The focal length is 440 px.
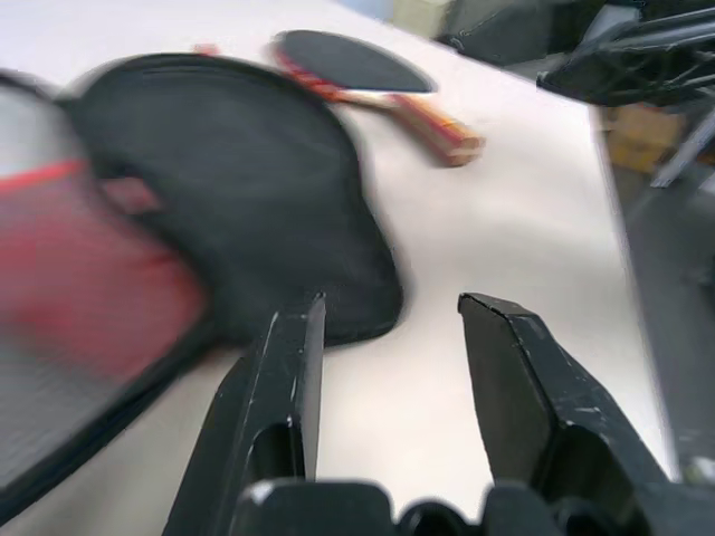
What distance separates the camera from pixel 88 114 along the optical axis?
0.813ft

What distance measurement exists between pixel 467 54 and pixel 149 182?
171mm

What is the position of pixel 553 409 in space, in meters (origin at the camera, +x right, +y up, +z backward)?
(0.029, -0.020, -0.064)

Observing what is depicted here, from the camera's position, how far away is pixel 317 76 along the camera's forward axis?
0.386 m

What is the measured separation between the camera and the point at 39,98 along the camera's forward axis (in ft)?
0.813

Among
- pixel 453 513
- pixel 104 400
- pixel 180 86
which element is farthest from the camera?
pixel 180 86

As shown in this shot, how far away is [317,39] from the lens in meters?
0.461

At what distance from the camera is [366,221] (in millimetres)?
253

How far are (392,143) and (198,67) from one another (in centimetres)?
15.7

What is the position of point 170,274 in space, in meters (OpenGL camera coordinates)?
(-0.079, -0.002, -0.186)

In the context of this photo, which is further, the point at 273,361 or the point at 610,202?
the point at 610,202

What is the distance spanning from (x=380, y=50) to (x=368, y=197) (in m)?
0.302

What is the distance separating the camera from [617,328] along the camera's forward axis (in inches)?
10.32

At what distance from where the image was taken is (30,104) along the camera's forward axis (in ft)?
0.793

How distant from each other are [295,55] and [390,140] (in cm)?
14.4

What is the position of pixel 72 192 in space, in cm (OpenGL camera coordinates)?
(-13.3, 3.7, -20.3)

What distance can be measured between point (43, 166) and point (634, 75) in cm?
25.1

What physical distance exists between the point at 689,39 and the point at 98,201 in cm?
23.7

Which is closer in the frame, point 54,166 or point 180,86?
point 54,166

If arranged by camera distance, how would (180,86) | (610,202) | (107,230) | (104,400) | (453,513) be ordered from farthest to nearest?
(610,202) → (180,86) → (107,230) → (104,400) → (453,513)

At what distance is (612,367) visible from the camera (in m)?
0.236

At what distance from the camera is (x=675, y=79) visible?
0.142m
